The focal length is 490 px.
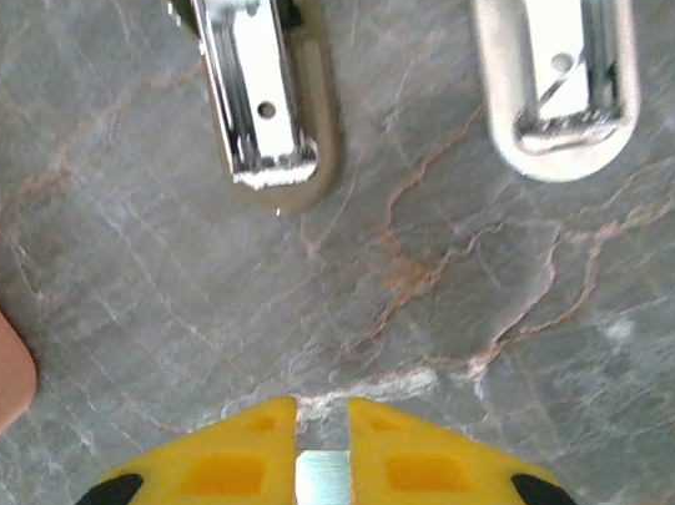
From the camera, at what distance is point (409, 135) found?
111 mm

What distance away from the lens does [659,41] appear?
0.321ft

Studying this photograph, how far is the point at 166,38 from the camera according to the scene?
0.378 ft

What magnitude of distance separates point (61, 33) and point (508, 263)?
124 mm

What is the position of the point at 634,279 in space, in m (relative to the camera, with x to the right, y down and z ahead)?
(0.066, 0.006, 0.109)

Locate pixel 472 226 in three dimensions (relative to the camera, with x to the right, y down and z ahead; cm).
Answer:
(3.1, -0.6, 11.3)

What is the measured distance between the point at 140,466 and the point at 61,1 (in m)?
0.114

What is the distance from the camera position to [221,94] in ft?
0.321

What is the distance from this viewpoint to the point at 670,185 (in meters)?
0.104

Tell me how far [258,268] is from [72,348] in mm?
64

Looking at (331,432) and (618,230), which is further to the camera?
(331,432)

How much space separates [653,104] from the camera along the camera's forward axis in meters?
0.101

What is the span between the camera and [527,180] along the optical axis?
10.8cm

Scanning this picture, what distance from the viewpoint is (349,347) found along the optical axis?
0.411 ft

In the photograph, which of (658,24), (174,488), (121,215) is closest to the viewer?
(174,488)

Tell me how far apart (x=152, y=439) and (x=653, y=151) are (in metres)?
0.148

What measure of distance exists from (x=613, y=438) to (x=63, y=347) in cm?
14.9

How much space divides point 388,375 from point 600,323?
5.1 centimetres

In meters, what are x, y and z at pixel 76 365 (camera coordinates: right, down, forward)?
(-0.077, 0.033, 0.142)

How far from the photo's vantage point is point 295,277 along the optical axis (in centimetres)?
12.3

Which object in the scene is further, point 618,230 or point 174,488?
point 618,230

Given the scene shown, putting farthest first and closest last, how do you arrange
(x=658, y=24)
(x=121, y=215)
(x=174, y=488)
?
(x=121, y=215) → (x=658, y=24) → (x=174, y=488)

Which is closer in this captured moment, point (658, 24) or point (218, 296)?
point (658, 24)
